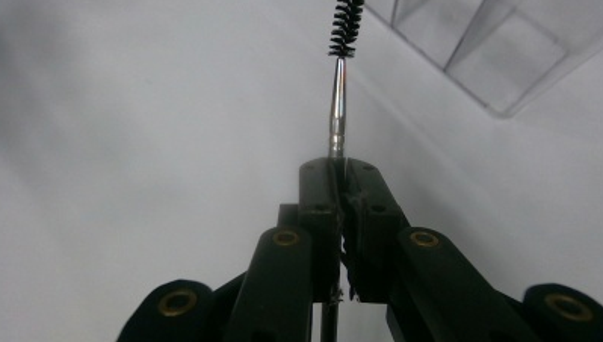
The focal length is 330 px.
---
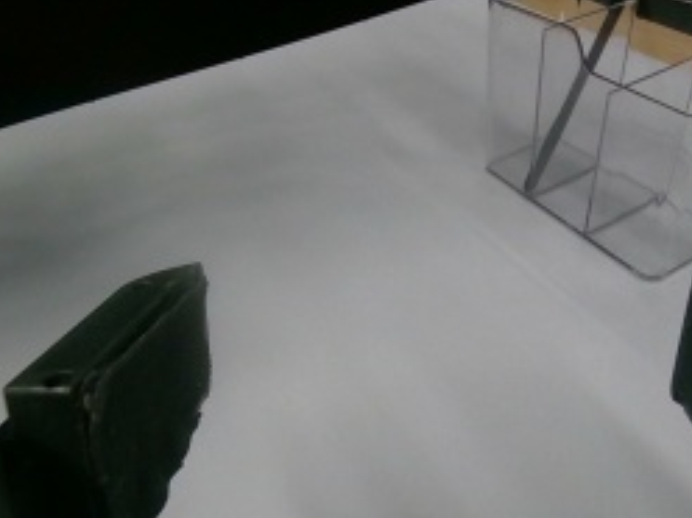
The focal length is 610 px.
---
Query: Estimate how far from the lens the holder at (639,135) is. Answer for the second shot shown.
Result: 24.3 cm
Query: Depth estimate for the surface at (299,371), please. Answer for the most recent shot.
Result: 26.4 cm
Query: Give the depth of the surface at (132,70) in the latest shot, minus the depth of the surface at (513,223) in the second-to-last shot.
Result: 86.9 cm
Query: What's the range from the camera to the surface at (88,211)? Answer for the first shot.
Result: 19.7 cm
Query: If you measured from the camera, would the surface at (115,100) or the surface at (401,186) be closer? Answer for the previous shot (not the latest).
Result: the surface at (401,186)
